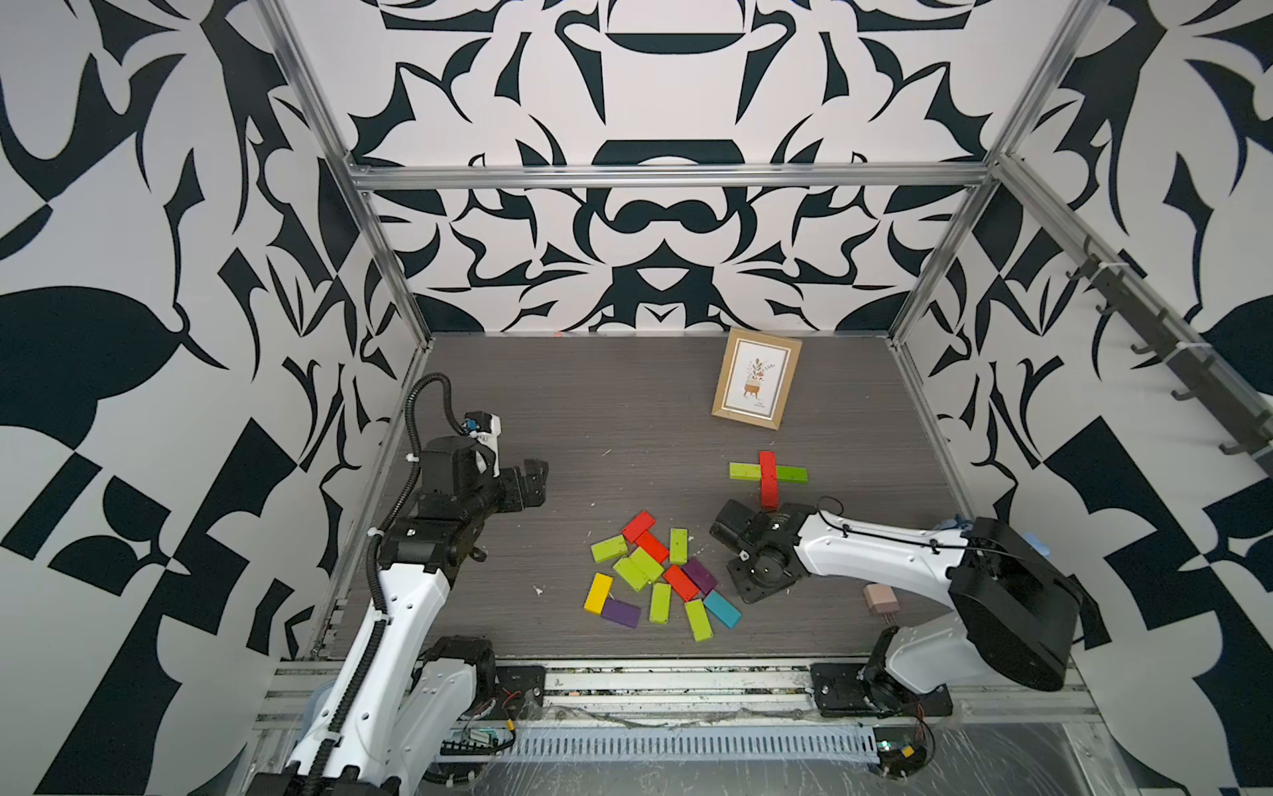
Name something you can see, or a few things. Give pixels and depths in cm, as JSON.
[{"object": "dark green block", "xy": [789, 473], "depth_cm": 98.1}, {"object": "lime block upright", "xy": [678, 534], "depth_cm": 90.3}, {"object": "aluminium front rail", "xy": [577, 694], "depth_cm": 76.5}, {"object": "lime block pair", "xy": [640, 570], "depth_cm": 86.7}, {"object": "lime block", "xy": [697, 616], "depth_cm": 82.3}, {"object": "yellow block", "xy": [601, 585], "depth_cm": 85.2}]
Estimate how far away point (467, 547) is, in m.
0.58
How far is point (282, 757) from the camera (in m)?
0.71
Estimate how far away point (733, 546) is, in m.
0.71
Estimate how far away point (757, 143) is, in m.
0.92
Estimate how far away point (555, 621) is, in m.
0.83
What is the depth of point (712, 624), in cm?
81.3
